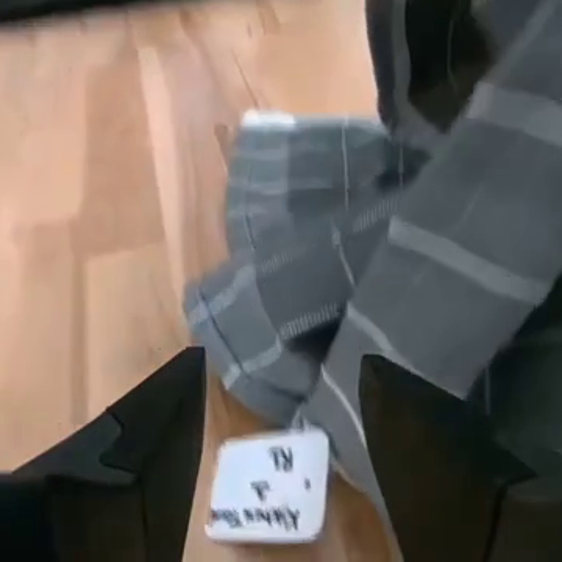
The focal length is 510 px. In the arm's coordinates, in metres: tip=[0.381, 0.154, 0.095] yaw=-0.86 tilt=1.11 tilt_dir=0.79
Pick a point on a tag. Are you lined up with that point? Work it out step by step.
Tag: at (267, 487)
Where the gripper would land if it went straight down: (304, 487)
Offset right in the picture ≈ -0.012 m
Offset up in the picture ≈ 0.003 m
Picture right, in the arm's axes = (cos(yaw), sin(yaw)) = (cos(-0.86), sin(-0.86)) = (0.652, -0.758)
Picture up, in the arm's axes = (-sin(yaw), cos(yaw)) = (0.758, 0.652)
Move = offset right × picture right + offset up × picture up = -0.012 × (0.652, -0.758) + 0.003 × (0.758, 0.652) = (-0.006, 0.011) m
Goal = tip + move = (0.381, 0.154) + (-0.006, 0.011) = (0.375, 0.165) m
Length of the move = √((-0.006)² + 0.011²) = 0.013 m
Lined up (within 0.02 m)? 0.013 < 0.02, so yes
